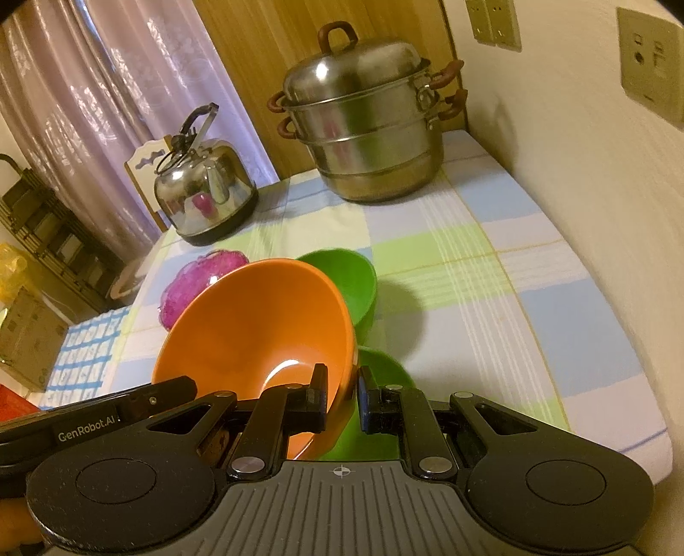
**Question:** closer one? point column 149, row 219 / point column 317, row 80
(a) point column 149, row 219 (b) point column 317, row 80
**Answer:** (b) point column 317, row 80

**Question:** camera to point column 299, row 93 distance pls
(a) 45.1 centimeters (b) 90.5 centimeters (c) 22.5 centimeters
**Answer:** (a) 45.1 centimeters

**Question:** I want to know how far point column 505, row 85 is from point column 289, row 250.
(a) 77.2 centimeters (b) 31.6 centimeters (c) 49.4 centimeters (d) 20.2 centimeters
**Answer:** (c) 49.4 centimeters

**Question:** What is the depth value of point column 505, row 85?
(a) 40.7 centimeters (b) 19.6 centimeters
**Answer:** (a) 40.7 centimeters

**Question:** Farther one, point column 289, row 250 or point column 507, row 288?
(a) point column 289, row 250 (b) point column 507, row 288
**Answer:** (a) point column 289, row 250

